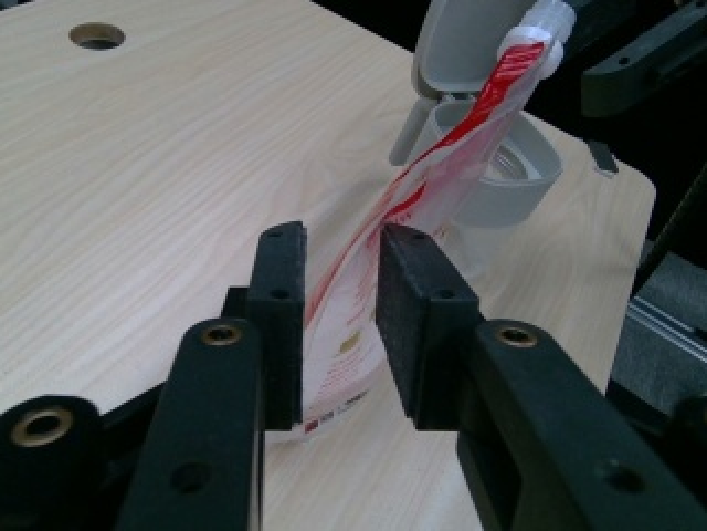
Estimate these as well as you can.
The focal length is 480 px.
Is the grey flip lid @ (458, 49) in front of the point at (308, 213), as seen from the camera? Reply YES or NO. -> YES
Between the point at (308, 213) and the grey flip lid @ (458, 49), what's the distance? Reply in plain English. -> About 14.7 centimetres apart.
Of the two, the point at (272, 476) and the point at (244, 138), which one is farther back? Reply in plain English. -> Probably the point at (244, 138).
